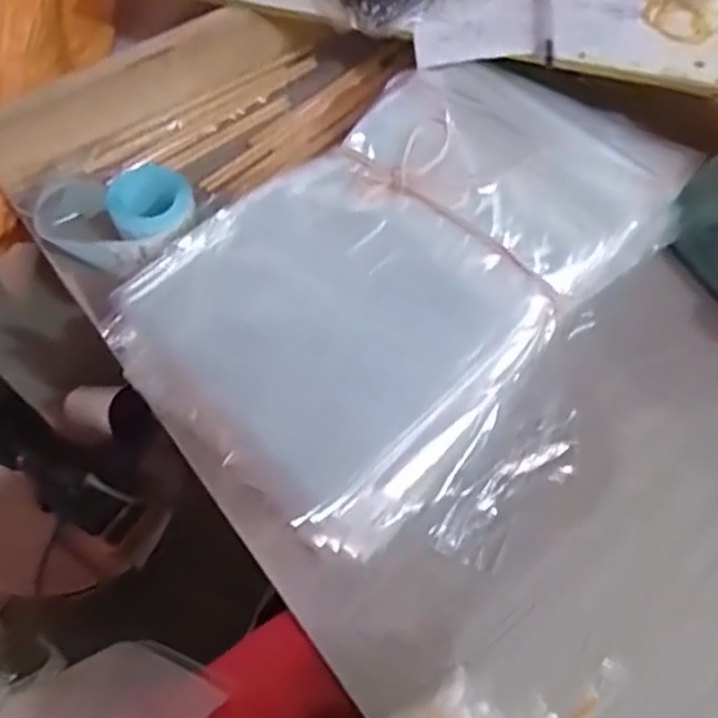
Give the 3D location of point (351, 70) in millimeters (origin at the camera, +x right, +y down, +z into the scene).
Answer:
(-6, -268, 635)

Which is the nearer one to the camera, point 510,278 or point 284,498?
point 284,498

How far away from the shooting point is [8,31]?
582 millimetres

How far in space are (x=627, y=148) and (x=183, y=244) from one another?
34.7cm

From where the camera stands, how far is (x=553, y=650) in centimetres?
41.4

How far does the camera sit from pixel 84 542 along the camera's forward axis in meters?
0.84

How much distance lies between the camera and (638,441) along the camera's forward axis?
47.9 cm

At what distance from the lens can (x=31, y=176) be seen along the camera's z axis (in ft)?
1.85

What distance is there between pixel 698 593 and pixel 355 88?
1.617ft

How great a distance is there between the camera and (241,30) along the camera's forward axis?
1.938ft

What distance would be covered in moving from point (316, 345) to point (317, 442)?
58mm

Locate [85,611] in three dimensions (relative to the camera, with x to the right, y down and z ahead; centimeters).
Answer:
(-32.0, 29.7, 84.5)

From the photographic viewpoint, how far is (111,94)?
0.56 meters

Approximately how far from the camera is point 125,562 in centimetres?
85.2

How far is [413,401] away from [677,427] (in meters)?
0.20

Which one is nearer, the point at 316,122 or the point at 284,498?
the point at 284,498

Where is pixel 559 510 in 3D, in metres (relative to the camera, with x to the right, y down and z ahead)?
(0.133, 0.099, 0.454)

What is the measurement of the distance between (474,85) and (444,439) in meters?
0.30

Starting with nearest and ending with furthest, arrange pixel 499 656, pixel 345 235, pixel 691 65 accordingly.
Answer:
pixel 499 656, pixel 345 235, pixel 691 65

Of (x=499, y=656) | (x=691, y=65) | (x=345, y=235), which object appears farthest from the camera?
(x=691, y=65)

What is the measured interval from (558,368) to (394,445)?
0.15 m

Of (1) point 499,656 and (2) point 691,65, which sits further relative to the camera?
(2) point 691,65

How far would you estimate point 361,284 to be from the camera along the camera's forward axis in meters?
0.45
